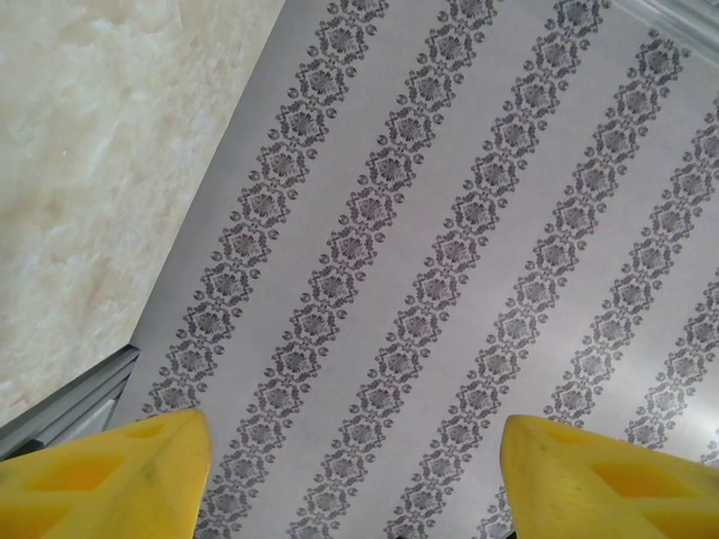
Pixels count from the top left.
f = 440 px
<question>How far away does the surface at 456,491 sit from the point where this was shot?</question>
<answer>67.5 cm</answer>
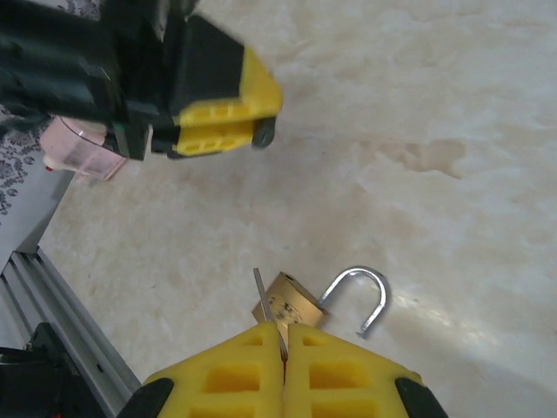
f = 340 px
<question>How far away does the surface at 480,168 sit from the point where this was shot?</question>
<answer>21.4 cm</answer>
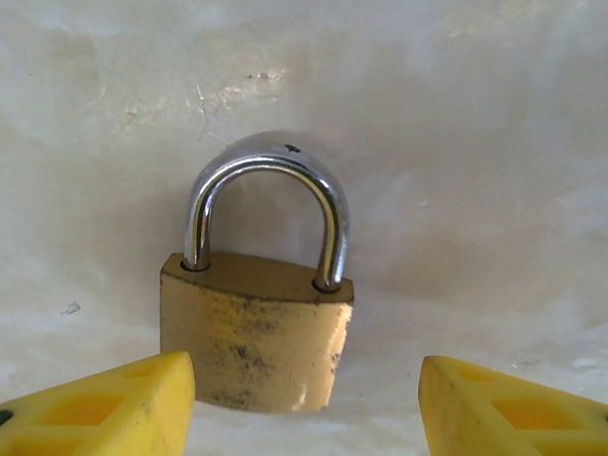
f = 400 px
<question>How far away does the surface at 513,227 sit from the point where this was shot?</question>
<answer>9.9 cm</answer>
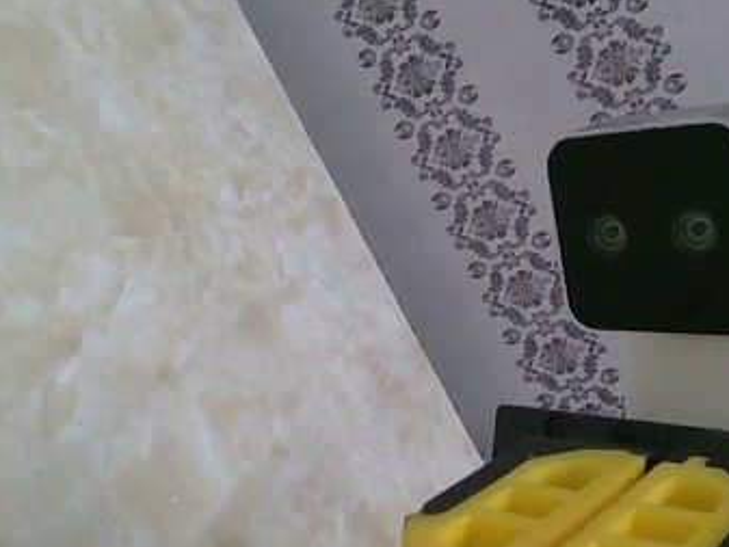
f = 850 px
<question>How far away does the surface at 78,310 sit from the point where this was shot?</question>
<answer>36.9 cm</answer>
